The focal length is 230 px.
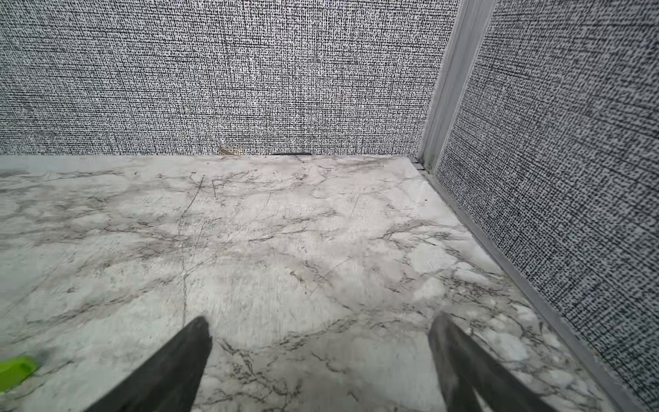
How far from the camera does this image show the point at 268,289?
0.240 metres

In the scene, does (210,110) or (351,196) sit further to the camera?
(210,110)

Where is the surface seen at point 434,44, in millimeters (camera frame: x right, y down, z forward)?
(211, -271, 429)

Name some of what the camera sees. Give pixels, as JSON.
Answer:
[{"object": "green stick", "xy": [16, 369]}]

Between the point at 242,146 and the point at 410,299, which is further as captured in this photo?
the point at 242,146

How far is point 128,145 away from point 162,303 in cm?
41.0

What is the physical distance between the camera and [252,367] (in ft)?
0.604

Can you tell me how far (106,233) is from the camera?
0.291 m

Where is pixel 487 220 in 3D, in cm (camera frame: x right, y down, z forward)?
(27.5, 3.2, 38.0)

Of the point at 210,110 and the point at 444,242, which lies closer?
the point at 444,242

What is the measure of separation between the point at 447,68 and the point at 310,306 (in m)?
0.469

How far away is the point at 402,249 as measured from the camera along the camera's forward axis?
0.290 meters

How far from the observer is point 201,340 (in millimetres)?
89

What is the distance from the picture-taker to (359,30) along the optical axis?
412 mm

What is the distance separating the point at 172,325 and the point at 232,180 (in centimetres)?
23.7

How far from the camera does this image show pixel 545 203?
293mm

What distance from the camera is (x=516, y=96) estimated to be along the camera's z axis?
1.076 ft

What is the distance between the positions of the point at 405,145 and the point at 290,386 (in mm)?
484
